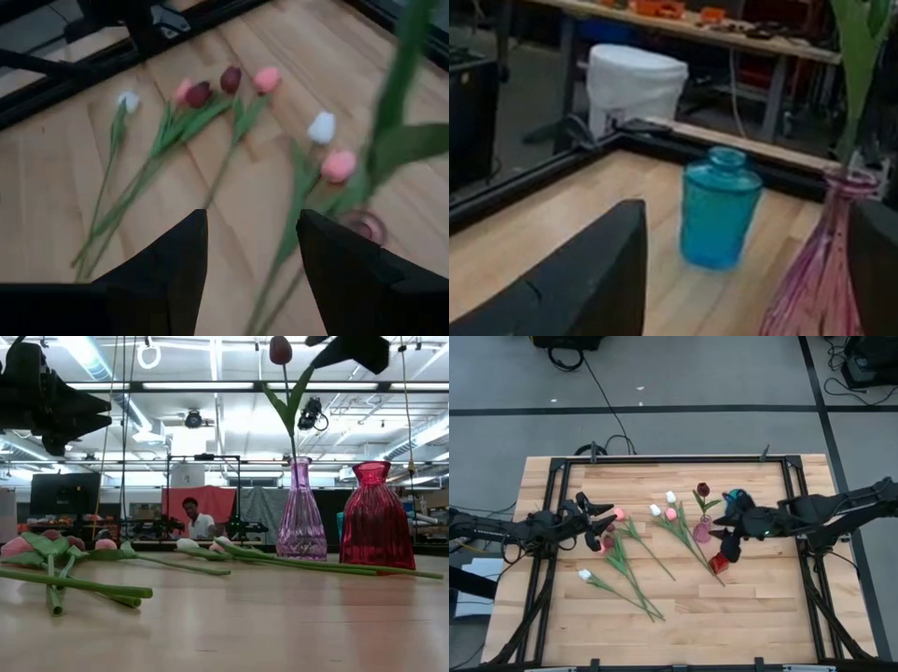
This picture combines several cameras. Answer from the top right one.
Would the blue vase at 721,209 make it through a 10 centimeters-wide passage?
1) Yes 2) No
1

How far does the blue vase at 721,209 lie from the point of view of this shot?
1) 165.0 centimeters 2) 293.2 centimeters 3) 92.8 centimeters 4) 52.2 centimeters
4

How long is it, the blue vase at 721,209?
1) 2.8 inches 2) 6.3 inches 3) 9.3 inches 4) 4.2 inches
4

